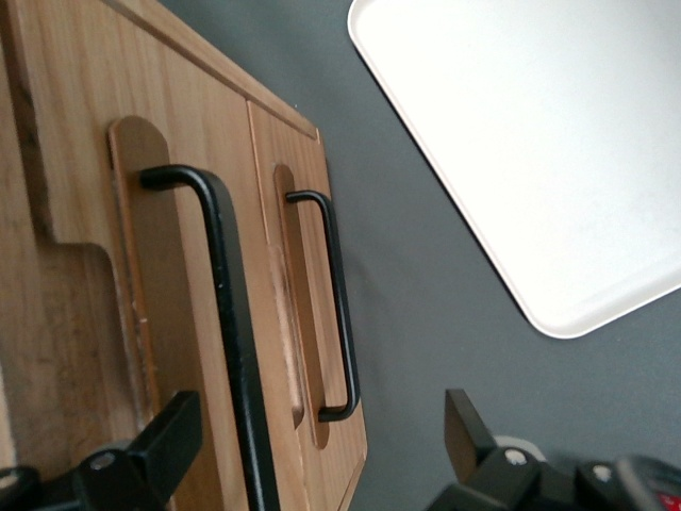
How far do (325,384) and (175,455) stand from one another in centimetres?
20.5

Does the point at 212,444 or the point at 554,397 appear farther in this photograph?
the point at 554,397

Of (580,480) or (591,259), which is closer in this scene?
(580,480)

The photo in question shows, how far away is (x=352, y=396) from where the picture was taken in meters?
0.301

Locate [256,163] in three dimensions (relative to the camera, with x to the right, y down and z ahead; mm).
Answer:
(-57, -59, 263)

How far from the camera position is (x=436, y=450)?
419mm

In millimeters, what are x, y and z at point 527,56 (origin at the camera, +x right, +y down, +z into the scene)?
(164, -180, 368)

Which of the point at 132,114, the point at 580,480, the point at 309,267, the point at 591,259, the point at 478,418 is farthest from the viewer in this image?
the point at 591,259

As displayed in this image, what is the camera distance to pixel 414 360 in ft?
1.368

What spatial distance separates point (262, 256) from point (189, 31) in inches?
4.93

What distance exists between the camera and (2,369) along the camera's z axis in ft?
0.327

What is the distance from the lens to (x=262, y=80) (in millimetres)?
432

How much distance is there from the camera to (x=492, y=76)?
37.6 centimetres

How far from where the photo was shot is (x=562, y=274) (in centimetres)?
37.3

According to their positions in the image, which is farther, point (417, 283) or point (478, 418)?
point (417, 283)

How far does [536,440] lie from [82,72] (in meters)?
0.444

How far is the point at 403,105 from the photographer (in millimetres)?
397

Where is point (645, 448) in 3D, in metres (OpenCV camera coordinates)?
(0.272, 0.175, 0.369)

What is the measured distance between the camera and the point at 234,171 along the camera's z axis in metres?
0.231

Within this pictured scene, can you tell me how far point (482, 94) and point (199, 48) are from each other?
269 mm

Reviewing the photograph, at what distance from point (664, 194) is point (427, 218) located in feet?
0.663

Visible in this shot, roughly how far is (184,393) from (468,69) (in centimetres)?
37.0

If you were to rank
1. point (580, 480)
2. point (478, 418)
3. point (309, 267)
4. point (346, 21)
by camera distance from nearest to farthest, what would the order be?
point (580, 480)
point (478, 418)
point (309, 267)
point (346, 21)
